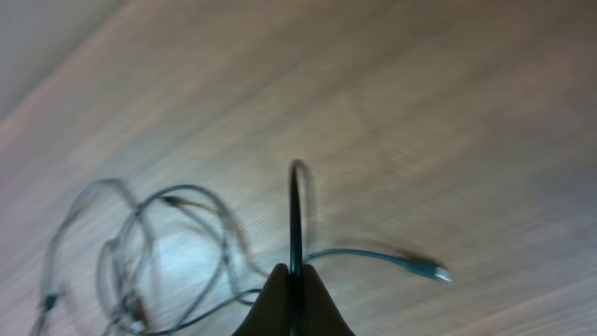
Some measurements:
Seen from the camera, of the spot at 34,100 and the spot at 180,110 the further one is the spot at 34,100.
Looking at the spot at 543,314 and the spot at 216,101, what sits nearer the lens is the spot at 543,314.
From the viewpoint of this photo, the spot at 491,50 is 24.6cm away.
